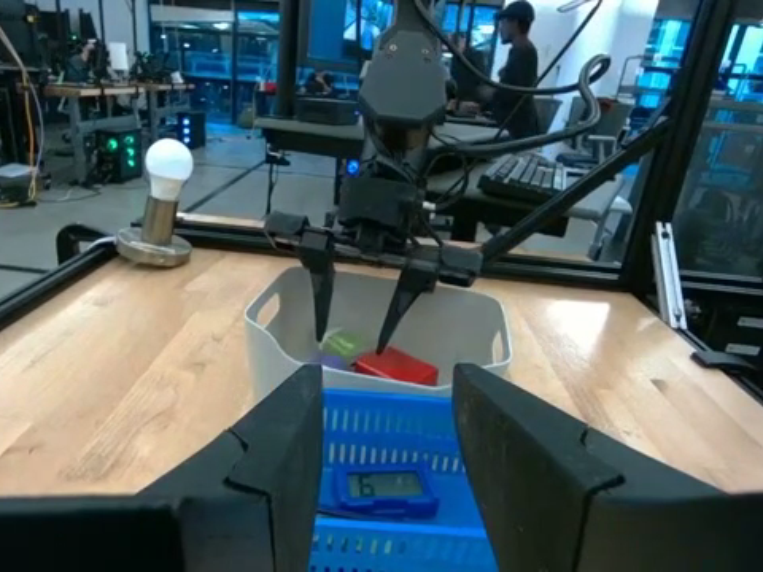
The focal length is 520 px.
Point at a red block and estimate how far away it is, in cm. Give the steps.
Location: (391, 364)
Edges: (361, 357), (438, 372)
Size in the image = √((438 − 361)² + (372 − 357)²) = 78 px
Real size ≈ 6.4 cm
Distance from the camera = focal length × real size / size in the image = 520 × 6.4 / 78 = 42.7 cm
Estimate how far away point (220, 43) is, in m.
4.924
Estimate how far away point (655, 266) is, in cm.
67.8
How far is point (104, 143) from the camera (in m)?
4.528
